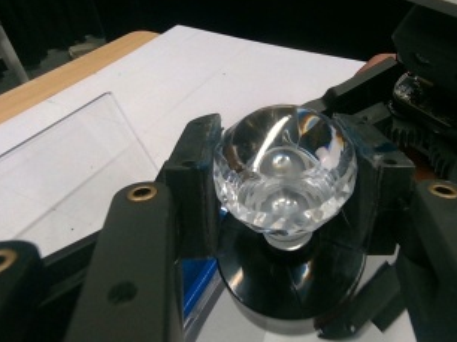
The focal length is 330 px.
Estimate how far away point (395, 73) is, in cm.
15.3
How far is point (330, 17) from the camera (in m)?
0.747
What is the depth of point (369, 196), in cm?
8.4
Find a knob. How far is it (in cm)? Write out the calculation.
Pixel: (284, 172)
Opposite edges: (226, 130), (340, 207)
Size in the image = √((340 - 226)² + (207 - 130)²) = 138 px
True size ≈ 3.6 cm
Depth = focal length × true size / size in the image = 330 × 3.6 / 138 = 8.6 cm
